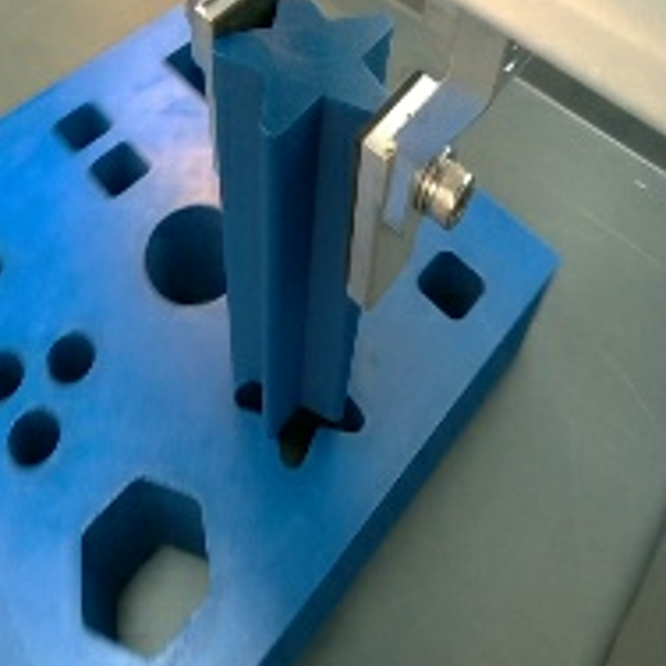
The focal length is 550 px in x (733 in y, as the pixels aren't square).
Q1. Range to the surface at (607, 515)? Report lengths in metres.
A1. Approximately 0.252 metres.

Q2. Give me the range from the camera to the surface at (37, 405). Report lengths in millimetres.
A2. Approximately 194 millimetres.

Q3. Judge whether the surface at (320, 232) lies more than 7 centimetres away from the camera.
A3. Yes.

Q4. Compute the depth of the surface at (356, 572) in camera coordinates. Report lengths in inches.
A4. Approximately 8.6 inches.

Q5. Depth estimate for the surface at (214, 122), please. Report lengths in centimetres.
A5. Approximately 12.8 centimetres.

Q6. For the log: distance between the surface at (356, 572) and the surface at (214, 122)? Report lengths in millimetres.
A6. Approximately 144 millimetres.

